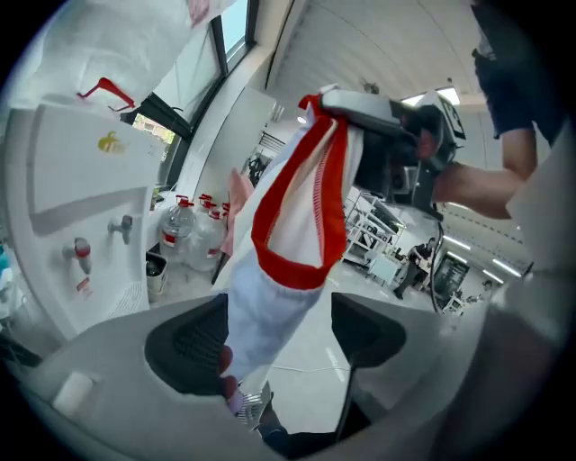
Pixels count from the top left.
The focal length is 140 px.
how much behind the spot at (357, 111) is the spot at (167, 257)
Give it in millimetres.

about 780mm

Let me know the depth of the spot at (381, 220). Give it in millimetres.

about 3464mm

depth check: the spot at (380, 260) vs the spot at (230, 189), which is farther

the spot at (380, 260)

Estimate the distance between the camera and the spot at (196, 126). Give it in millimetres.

about 1125mm

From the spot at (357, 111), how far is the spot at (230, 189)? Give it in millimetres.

about 901mm

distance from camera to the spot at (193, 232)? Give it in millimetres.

about 922mm

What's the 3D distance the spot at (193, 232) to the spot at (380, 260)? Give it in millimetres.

about 3728mm

